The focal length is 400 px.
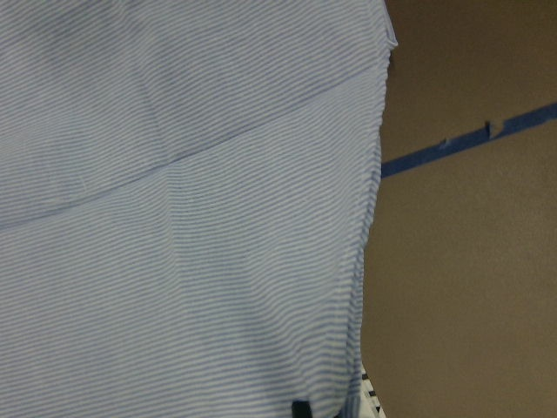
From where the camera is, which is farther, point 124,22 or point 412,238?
point 412,238

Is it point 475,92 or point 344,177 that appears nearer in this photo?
point 344,177

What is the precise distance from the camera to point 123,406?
0.21 m

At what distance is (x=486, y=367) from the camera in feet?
1.02

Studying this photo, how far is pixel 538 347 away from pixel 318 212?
0.713 feet

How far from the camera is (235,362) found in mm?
196

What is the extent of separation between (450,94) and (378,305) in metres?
0.16

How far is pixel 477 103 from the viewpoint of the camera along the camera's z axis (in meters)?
0.24

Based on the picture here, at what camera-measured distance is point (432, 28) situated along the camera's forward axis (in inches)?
9.04

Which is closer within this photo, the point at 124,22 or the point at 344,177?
the point at 344,177

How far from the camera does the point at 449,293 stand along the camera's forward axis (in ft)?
0.96

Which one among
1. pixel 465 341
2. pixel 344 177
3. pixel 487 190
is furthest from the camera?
pixel 465 341

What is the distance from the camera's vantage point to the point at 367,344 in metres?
0.32

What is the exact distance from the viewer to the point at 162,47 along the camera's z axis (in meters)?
0.24

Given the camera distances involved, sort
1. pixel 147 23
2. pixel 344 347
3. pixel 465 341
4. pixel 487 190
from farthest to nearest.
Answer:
pixel 465 341
pixel 487 190
pixel 147 23
pixel 344 347

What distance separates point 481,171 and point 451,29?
0.290 ft

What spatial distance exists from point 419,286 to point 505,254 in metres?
0.06

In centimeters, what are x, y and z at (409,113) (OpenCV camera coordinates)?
(8.0, -5.8, 24.8)

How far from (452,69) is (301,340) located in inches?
6.99

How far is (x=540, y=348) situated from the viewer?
29.7 centimetres

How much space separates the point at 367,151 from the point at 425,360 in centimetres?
19.4

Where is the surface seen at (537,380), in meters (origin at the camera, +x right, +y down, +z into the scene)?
(0.198, 0.133, 0.307)

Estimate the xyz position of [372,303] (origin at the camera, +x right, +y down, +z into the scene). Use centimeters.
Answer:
(7.0, 7.2, 30.2)
